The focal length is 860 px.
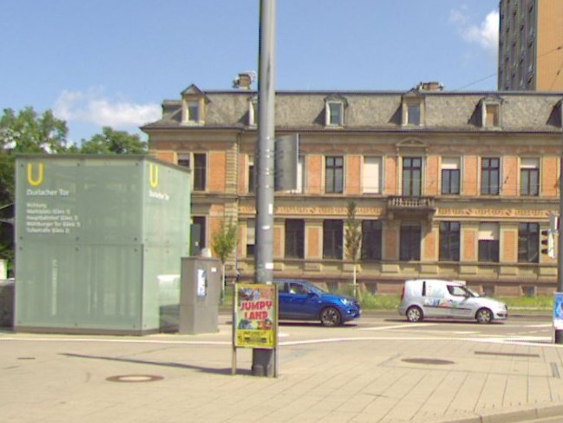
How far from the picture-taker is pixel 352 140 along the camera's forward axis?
57680 mm

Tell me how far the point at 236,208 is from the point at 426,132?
1356 cm

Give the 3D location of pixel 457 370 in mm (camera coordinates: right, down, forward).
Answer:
(2753, 2371, 13139)

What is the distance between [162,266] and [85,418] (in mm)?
12764

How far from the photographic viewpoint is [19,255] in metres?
21.3

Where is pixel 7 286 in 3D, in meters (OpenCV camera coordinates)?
(-7.46, 2.00, 24.13)

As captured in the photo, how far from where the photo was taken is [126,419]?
8.66 meters

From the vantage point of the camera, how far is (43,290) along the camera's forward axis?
21.1 metres

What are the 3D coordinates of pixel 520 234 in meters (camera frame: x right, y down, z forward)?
(17.44, 1.57, 61.70)

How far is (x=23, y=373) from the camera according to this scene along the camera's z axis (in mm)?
12683

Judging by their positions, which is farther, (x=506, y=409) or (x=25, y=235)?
(x=25, y=235)

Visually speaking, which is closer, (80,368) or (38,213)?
(80,368)

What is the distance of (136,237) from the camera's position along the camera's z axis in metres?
20.4

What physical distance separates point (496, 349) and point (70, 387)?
9.60m

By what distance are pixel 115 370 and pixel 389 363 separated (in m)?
4.27

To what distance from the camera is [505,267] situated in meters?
55.5

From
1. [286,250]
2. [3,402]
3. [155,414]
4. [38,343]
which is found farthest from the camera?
[286,250]

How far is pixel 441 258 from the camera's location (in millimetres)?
56577

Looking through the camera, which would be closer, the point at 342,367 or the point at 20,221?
the point at 342,367

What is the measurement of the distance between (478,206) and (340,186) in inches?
458

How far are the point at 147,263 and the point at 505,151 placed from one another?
132 feet

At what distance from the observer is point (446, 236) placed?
56669mm

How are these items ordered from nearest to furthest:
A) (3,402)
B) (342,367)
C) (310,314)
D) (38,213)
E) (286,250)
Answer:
(3,402) < (342,367) < (38,213) < (310,314) < (286,250)
